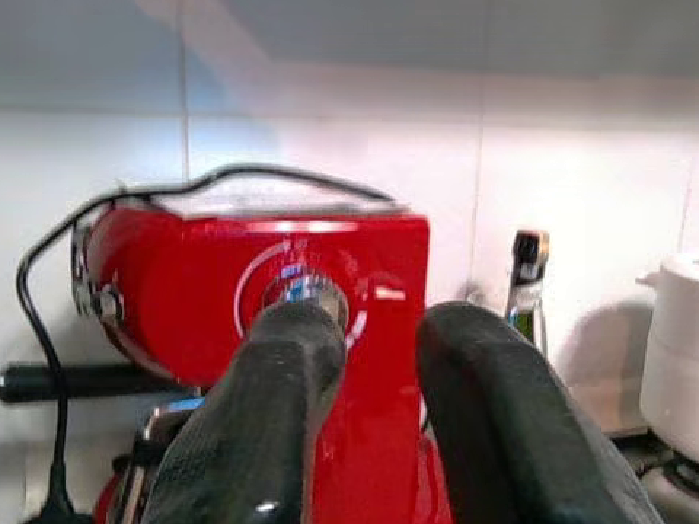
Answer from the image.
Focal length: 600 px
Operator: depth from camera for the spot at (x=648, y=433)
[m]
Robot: 0.629 m
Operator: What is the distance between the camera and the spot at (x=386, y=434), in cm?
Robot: 37.5 cm
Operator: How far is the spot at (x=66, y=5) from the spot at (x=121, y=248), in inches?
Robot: 9.6 in
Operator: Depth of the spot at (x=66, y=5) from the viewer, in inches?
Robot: 17.7 in
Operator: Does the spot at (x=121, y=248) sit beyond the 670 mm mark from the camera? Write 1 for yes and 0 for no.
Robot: 0
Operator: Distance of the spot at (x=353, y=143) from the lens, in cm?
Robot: 55.2 cm
